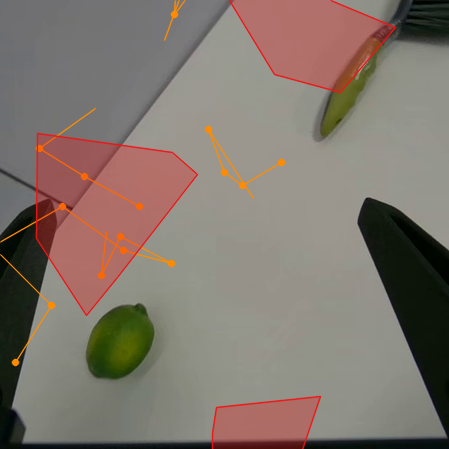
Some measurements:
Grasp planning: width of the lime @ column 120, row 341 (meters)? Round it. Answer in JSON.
{"result_m": 0.08}

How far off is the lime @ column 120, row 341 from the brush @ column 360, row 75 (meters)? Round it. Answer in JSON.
{"result_m": 0.38}

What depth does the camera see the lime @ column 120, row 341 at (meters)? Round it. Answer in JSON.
{"result_m": 0.42}

